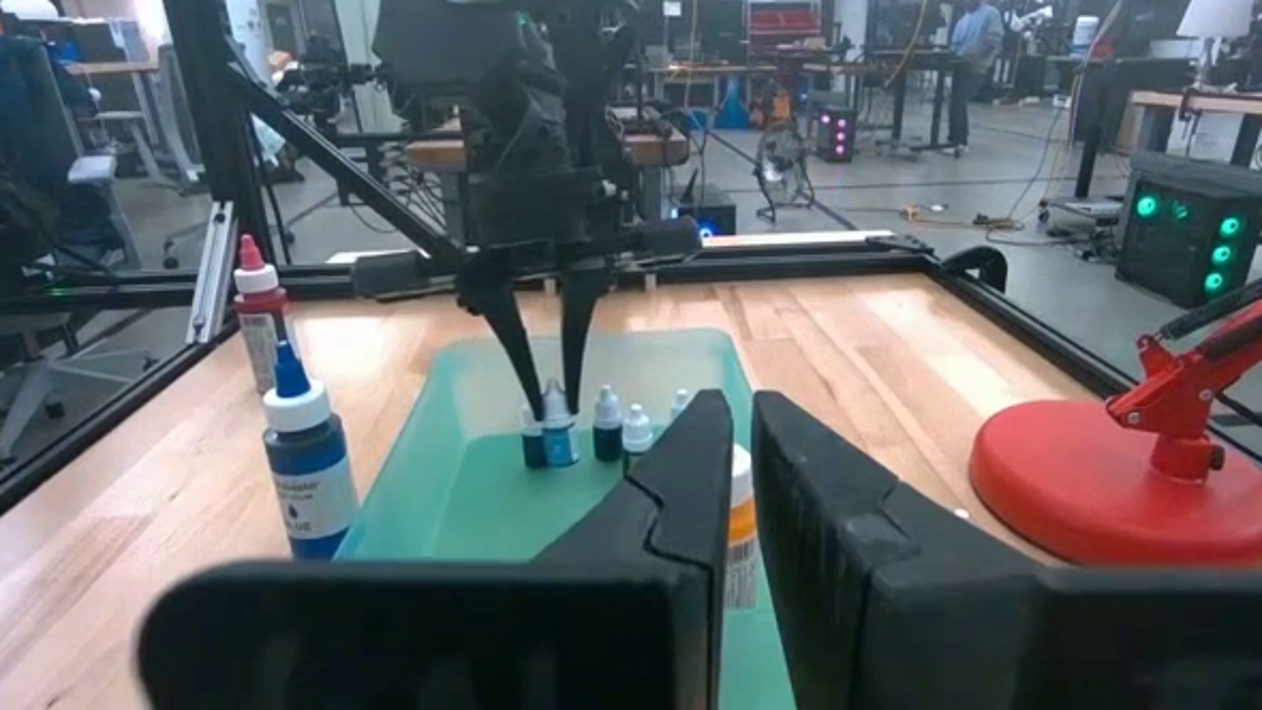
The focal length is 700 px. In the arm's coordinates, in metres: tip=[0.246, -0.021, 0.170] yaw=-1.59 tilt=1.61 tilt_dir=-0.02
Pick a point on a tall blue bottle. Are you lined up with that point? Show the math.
Tall blue bottle: at (302, 441)
Going straight down, the gripper lands: below the picture
Gap right in the picture ~ -0.163 m
Gap up in the picture ~ 0.153 m
Picture right, in the arm's axes = (cos(yaw), sin(yaw)) = (cos(-1.59), sin(-1.59)) = (-0.019, -1.000)
Picture up, in the arm's axes = (-sin(yaw), cos(yaw)) = (1.000, -0.019)
Move = gap right * picture right + gap up * picture up = -0.163 * (-0.019, -1.000) + 0.153 * (1.000, -0.019) = (0.156, 0.160) m
Goal = tip + move = (0.246, -0.021) + (0.156, 0.160) = (0.402, 0.139) m
Length of the move = sqrt(0.156**2 + 0.160**2) = 0.223 m
Lined up (within 0.02 m)? 0.223 >= 0.02, so no
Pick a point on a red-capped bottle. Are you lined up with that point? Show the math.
Red-capped bottle: at (259, 302)
Going straight down, the gripper lands: below the picture
Gap right in the picture ~ -0.238 m
Gap up in the picture ~ 0.263 m
Picture right, in the arm's axes = (cos(yaw), sin(yaw)) = (cos(-1.59), sin(-1.59)) = (-0.019, -1.000)
Picture up, in the arm's axes = (-sin(yaw), cos(yaw)) = (1.000, -0.019)
Move = gap right * picture right + gap up * picture up = -0.238 * (-0.019, -1.000) + 0.263 * (1.000, -0.019) = (0.268, 0.233) m
Goal = tip + move = (0.246, -0.021) + (0.268, 0.233) = (0.514, 0.212) m
Length of the move = sqrt(0.268**2 + 0.233**2) = 0.355 m
Lined up (within 0.02 m)? 0.355 >= 0.02, so no
